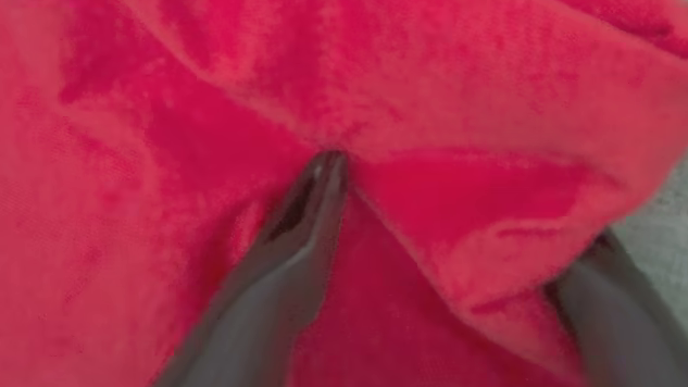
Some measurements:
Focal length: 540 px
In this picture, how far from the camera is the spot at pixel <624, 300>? Its depth is about 2.8 in.
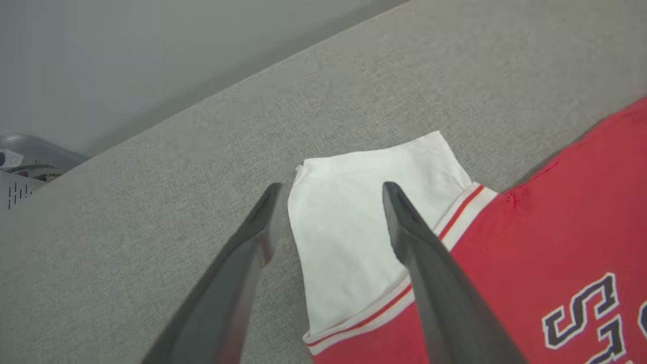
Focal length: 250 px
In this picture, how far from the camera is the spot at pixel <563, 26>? Its depth is about 9.3 in.
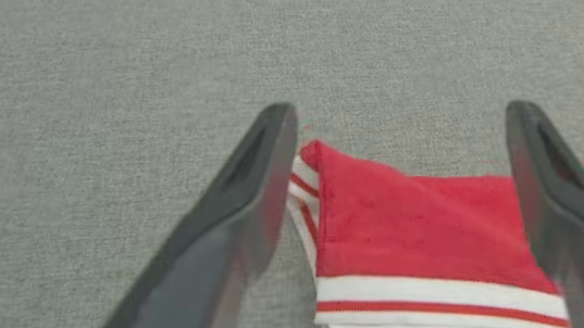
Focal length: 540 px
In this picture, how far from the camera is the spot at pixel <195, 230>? Its depth is about 3.2 in.
